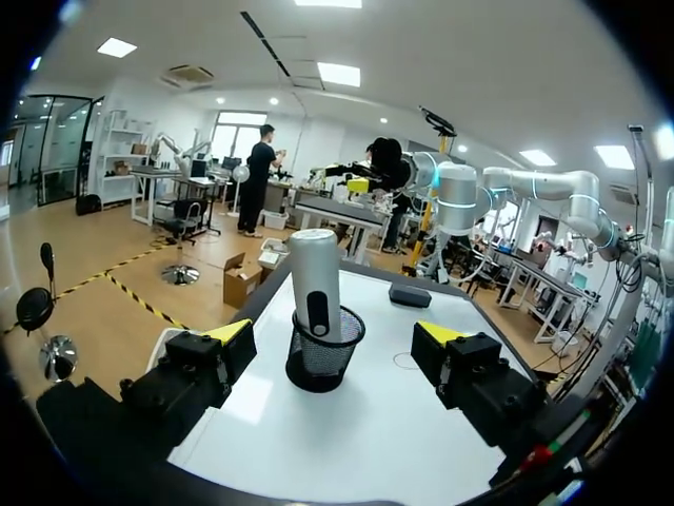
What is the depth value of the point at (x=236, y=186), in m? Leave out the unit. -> 4.04
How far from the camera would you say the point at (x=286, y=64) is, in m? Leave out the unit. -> 2.38
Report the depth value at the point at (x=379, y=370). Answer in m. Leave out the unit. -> 0.30
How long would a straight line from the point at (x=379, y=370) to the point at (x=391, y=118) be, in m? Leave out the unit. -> 4.43
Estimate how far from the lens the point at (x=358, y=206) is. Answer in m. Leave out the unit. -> 2.60
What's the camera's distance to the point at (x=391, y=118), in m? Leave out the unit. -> 3.71
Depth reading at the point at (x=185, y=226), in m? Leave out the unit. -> 1.40
